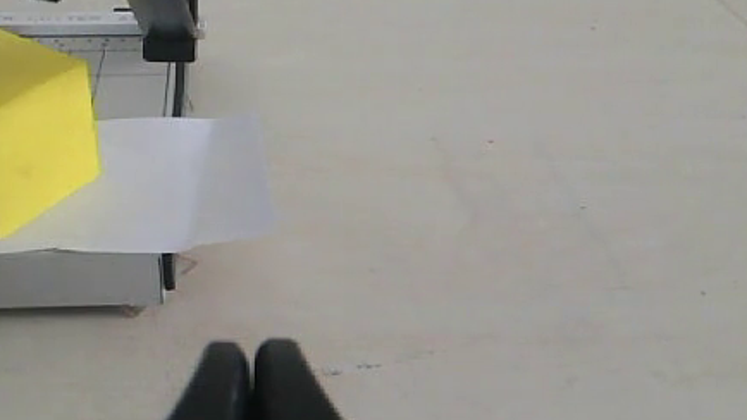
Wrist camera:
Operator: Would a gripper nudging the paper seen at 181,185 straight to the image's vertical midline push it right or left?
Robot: Right.
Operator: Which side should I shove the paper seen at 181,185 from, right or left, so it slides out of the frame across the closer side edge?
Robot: Right.
